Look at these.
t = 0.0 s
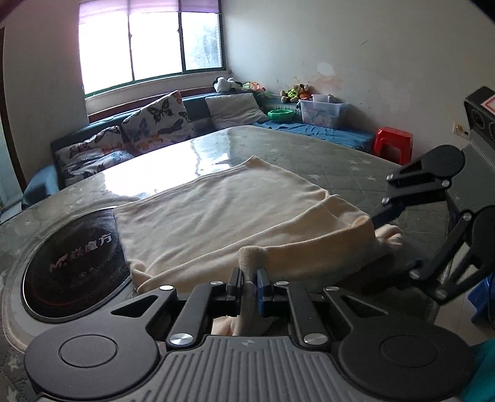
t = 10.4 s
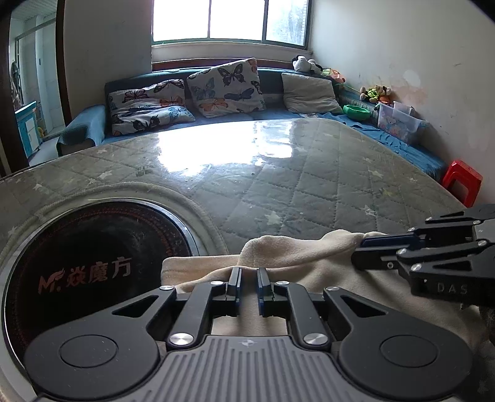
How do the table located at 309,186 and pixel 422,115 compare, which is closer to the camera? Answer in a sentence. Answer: Between pixel 422,115 and the table located at 309,186, the nearer to the camera turns out to be the table located at 309,186.
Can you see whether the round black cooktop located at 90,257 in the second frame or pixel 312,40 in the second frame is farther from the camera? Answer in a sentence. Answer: Of the round black cooktop located at 90,257 in the second frame and pixel 312,40 in the second frame, the one farther from the camera is pixel 312,40 in the second frame.
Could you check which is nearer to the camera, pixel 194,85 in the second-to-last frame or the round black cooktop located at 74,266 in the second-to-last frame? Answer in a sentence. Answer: Of pixel 194,85 in the second-to-last frame and the round black cooktop located at 74,266 in the second-to-last frame, the camera is closer to the round black cooktop located at 74,266 in the second-to-last frame.
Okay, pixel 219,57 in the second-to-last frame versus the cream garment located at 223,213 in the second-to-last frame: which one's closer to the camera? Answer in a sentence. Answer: When pixel 219,57 in the second-to-last frame and the cream garment located at 223,213 in the second-to-last frame are compared by distance to the camera, the closer is the cream garment located at 223,213 in the second-to-last frame.
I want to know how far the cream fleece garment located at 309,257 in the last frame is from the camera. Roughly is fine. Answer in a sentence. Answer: The cream fleece garment located at 309,257 in the last frame is at a depth of 18 centimeters.
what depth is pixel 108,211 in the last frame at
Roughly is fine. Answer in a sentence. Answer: Pixel 108,211 in the last frame sits 24 centimeters from the camera.
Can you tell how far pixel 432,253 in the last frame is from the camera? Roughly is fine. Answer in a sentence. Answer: From the lens, pixel 432,253 in the last frame is about 11 centimeters away.
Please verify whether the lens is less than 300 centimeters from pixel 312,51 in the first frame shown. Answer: Yes
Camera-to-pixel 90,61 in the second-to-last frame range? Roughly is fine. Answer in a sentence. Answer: Looking through the camera, pixel 90,61 in the second-to-last frame is about 172 centimeters away.
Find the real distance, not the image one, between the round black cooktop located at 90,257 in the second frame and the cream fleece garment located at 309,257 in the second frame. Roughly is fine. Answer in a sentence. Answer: Going straight from the round black cooktop located at 90,257 in the second frame to the cream fleece garment located at 309,257 in the second frame covers 21 centimeters.
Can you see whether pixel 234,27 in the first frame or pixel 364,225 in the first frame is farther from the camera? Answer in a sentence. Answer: In terms of distance to the camera, between pixel 234,27 in the first frame and pixel 364,225 in the first frame the larger belongs to pixel 234,27 in the first frame.
